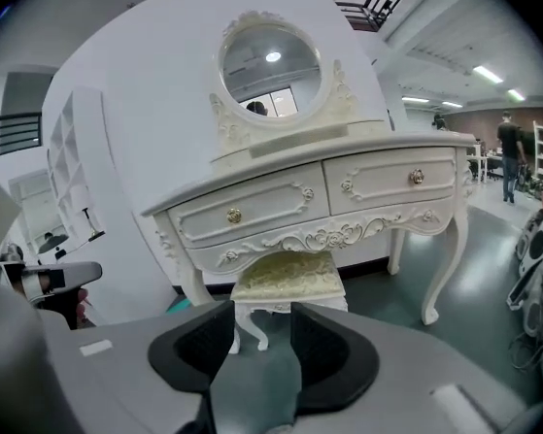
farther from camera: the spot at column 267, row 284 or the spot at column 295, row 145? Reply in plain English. That would be the spot at column 295, row 145.
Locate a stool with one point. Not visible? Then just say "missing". column 288, row 274
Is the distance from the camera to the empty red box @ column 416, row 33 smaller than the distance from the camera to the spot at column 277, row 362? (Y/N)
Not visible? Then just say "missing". missing
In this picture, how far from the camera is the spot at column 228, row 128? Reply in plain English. Roughly 23.0 inches from the viewpoint.
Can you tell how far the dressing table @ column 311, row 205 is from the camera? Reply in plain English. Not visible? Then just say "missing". The dressing table @ column 311, row 205 sits about 12.1 inches away.
